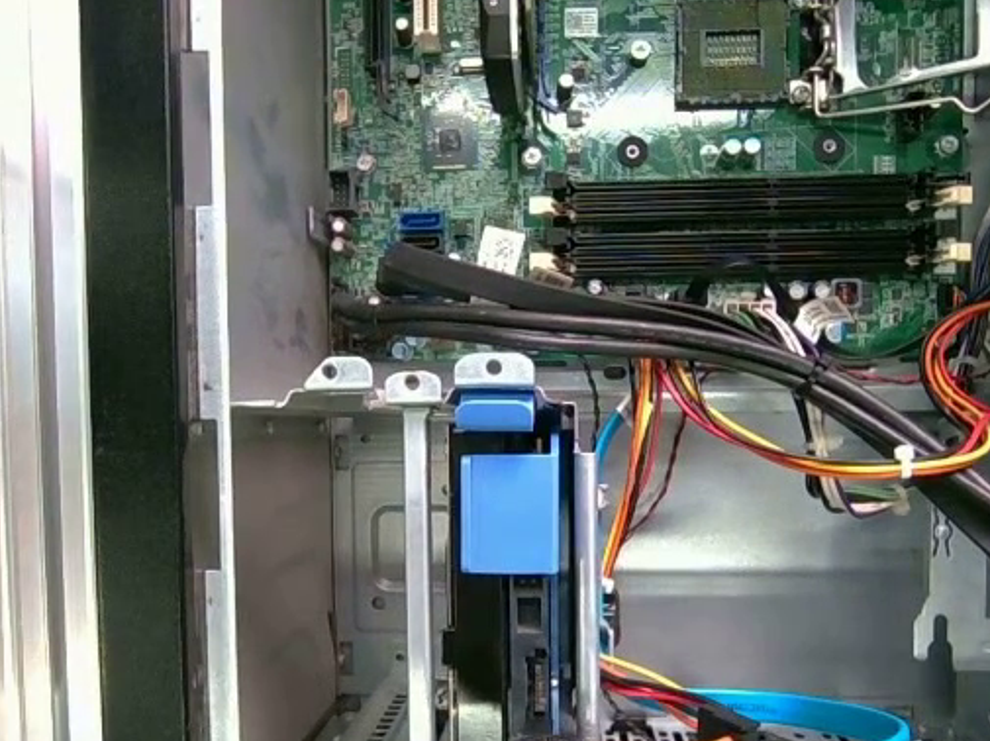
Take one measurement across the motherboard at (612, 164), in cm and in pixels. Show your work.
Actual span ≈ 24.4 cm
Endpoints: (329, 160), (962, 170)
Span in the image = √((962 − 329)² + (170 − 160)²) = 633 px
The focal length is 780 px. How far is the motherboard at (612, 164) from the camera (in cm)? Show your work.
Distance from the camera = focal length × actual span ÷ span in the image = 780 × 24.4 ÷ 633 = 30.1 cm
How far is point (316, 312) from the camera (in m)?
0.30
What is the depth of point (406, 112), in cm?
30.6
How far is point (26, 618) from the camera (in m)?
0.34
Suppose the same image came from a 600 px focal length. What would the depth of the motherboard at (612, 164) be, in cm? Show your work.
Distance from the camera = focal length × actual span ÷ span in the image = 600 × 24.4 ÷ 633 = 23.1 cm
